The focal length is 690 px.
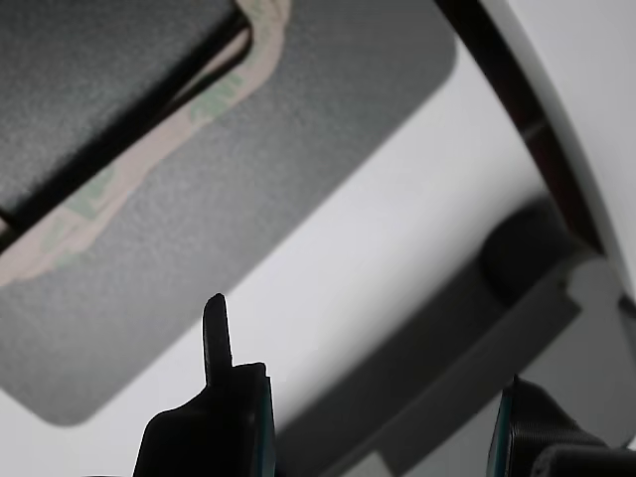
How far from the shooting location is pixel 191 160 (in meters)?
0.254

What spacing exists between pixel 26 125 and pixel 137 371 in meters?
0.121

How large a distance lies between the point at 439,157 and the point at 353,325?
8.8cm

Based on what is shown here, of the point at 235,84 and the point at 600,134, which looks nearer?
the point at 235,84

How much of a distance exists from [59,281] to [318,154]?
117 millimetres

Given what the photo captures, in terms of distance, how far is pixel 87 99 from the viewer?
0.750 ft

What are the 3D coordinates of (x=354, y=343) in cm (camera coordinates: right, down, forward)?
(1.2, 4.2, 32.6)

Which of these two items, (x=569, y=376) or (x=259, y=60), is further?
(x=569, y=376)

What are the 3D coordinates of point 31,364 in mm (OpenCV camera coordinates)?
(-129, 48, 266)

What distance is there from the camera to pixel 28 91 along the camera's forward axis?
0.219 metres

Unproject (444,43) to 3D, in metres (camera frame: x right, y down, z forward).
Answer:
(0.049, -0.089, 0.274)

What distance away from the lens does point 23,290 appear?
24.9cm

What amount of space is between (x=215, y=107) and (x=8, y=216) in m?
0.090

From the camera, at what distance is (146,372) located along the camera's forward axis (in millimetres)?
291

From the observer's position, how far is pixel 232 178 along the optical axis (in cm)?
26.4

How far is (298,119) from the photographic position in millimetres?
264

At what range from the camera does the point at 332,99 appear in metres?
0.265

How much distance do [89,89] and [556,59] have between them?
0.720 ft

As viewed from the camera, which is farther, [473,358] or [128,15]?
[473,358]

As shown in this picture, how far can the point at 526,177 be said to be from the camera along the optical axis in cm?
32.2

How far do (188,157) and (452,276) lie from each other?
0.477 ft
